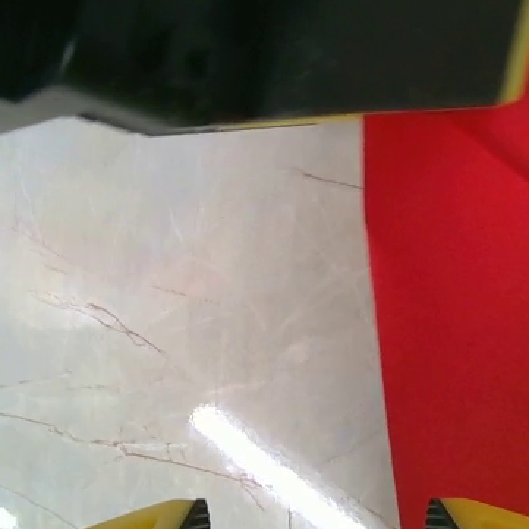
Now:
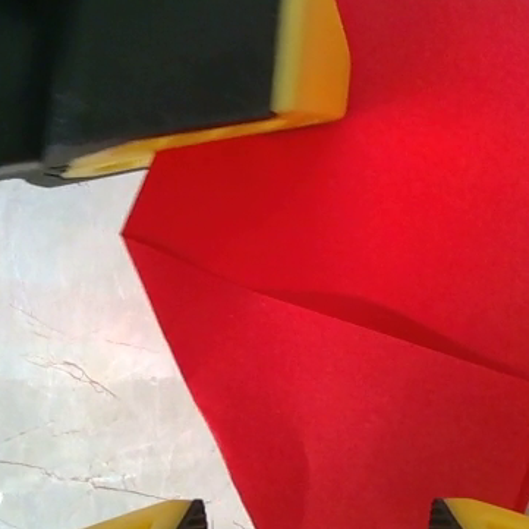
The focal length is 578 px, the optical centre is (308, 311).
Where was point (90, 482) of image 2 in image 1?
[119, 448]
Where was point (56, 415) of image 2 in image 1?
[74, 365]
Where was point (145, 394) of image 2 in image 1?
[206, 355]
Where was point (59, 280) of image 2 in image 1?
[87, 207]
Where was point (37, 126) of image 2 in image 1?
moved
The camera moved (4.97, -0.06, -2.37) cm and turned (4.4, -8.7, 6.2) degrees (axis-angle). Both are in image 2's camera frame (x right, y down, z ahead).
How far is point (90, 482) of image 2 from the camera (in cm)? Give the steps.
Same point in image 1: (119, 448)
Lens distortion: small
Corrected for the turn = (119, 448) rotated by (-4.4, 8.7, -6.2) degrees = (227, 505)
Parallax in x = 227 - 90 = 137 px
Pixels from centre = 227 - 308 = -81 px
Depth = (focal length * move right - pixels from centre * move ahead) / parallax = (578 * 4.97 - (-81) * (-2.37)) / 137 = (2872.66 - 191.97) / 137 = 2680.69 / 137 = 19.6 cm
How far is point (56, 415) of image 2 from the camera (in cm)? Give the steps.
Same point in image 1: (74, 365)
Lens distortion: small
Corrected for the turn = (74, 365) rotated by (-4.4, 8.7, -6.2) degrees = (178, 426)
Parallax in x = 178 - 56 = 122 px
Pixels from centre = 178 - 308 = -130 px
Depth = (focal length * move right - pixels from centre * move ahead) / parallax = (578 * 4.97 - (-130) * (-2.37)) / 122 = (2872.66 - 308.1) / 122 = 2564.56 / 122 = 21.0 cm
